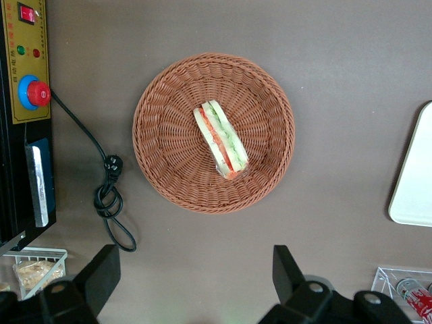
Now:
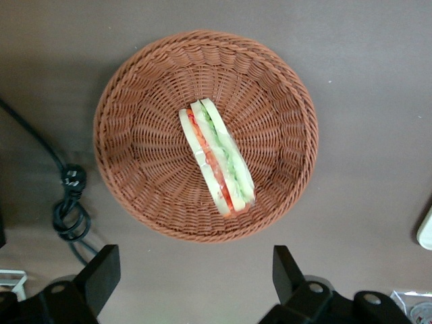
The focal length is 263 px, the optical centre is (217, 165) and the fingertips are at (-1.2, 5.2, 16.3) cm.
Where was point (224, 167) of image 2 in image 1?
[226, 143]
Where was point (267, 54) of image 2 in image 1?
[253, 66]
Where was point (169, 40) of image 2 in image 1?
[187, 60]
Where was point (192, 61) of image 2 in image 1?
[202, 75]
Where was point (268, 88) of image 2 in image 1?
[257, 92]
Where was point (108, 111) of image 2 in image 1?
[144, 109]
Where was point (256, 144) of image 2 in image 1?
[250, 135]
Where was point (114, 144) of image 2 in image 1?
[146, 135]
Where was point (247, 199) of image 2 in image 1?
[243, 163]
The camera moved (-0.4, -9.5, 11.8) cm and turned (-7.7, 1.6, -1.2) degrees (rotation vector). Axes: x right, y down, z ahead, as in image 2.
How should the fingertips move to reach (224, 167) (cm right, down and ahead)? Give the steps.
Same point in image 1: (226, 143)
Lens distortion: small
Corrected for the turn = (226, 143) rotated by (7.7, -1.6, 1.2) degrees = (220, 107)
Shift in y = 107 − 167 = -60 px
Pixels from centre = 107 − 165 = -58 px
Depth = (focal length × move down − pixels from centre × move ahead) ÷ shift = (263 × (-9.5) − (-58) × 11.8) ÷ (-60) = (-2498.5 − (-684.4)) ÷ (-60) = -1814.1 ÷ (-60) = 30.2 cm
Right of the camera = (x − centre x) × depth ÷ focal length = (224 − 217) × 30.2 ÷ 263 = 0.8 cm
Down from the camera = (y − centre y) × depth ÷ focal length = (167 − 165) × 30.2 ÷ 263 = 0.2 cm
Offset = (right, down, depth) − fingertips = (0.8, 0.2, 30.2) − (-1.2, 5.2, 16.3) = (2.0, -5.0, 13.9) cm
Would closing now pinch that exact spot? no
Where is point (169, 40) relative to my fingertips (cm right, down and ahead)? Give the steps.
Same point in image 1: (187, 60)
Lens distortion: small
Corrected for the turn = (187, 60) rotated by (7.7, -1.6, 1.2) degrees = (180, 15)
Shift in y = 15 − 40 = -25 px
Pixels from centre = 15 − 165 = -150 px
Depth = (focal length × move down − pixels from centre × move ahead) ÷ shift = (263 × (-9.5) − (-150) × 11.8) ÷ (-25) = (-2498.5 − (-1770)) ÷ (-25) = -728.5 ÷ (-25) = 29.1 cm
Right of the camera ≈ -5.5 cm
Down from the camera ≈ -14.0 cm
Offset = (right, down, depth) − fingertips = (-5.5, -14.0, 29.1) − (-1.2, 5.2, 16.3) = (-4.3, -19.2, 12.8) cm
Would closing now pinch that exact spot? no
